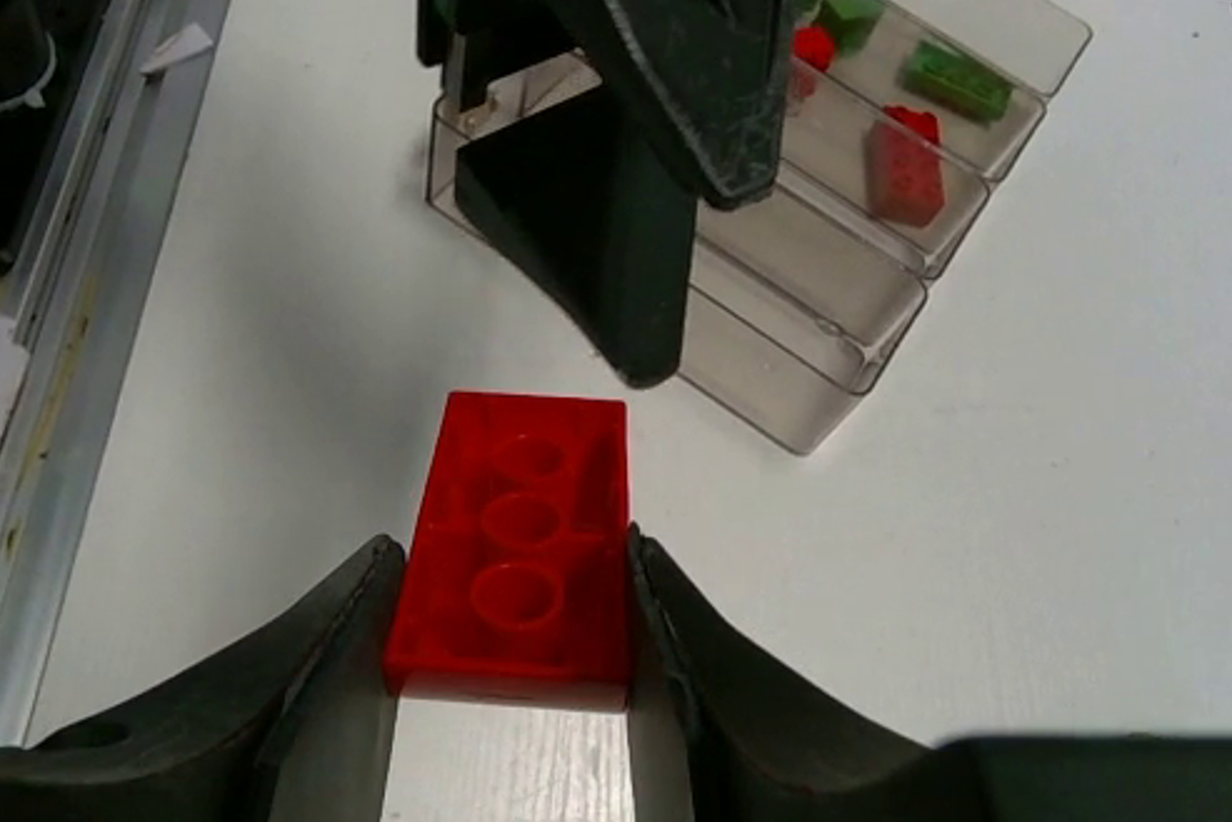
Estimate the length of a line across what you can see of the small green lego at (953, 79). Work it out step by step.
Real size ≈ 6.2 cm
Edge pixels: (910, 58), (1006, 106)
Size in pixels = √((1006 - 910)² + (106 - 58)²) = 107 px
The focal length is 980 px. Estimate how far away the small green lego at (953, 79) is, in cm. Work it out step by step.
Distance = focal length · real size / size in pixels = 980 · 6.2 / 107 = 56.8 cm
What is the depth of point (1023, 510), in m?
0.469
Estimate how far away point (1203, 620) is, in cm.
45.9
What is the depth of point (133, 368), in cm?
42.1
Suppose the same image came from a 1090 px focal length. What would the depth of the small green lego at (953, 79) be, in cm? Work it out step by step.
Distance = focal length · real size / size in pixels = 1090 · 6.2 / 107 = 63.2 cm
